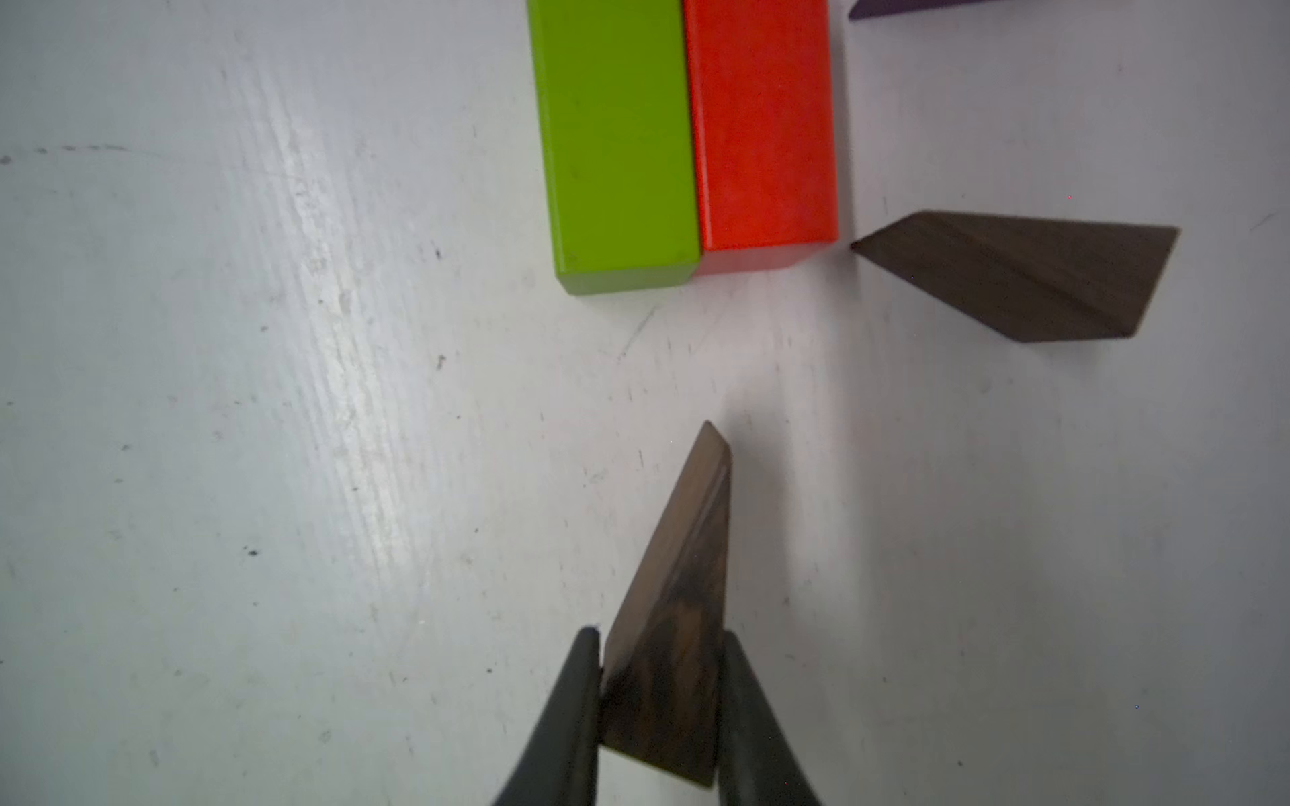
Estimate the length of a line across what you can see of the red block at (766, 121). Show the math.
Actual size ~ 3.0 cm
Edges: (693, 126), (833, 118)
Size in the image = sqrt((833 - 693)**2 + (126 - 118)**2) = 140 px
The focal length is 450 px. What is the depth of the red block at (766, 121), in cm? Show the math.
Distance from the camera = focal length * actual size / size in the image = 450 * 3.0 / 140 = 9.6 cm
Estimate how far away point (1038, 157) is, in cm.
13.2
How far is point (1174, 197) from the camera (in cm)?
13.8
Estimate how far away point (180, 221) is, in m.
0.110
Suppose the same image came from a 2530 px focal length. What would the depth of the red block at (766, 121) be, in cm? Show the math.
Distance from the camera = focal length * actual size / size in the image = 2530 * 3.0 / 140 = 54.2 cm
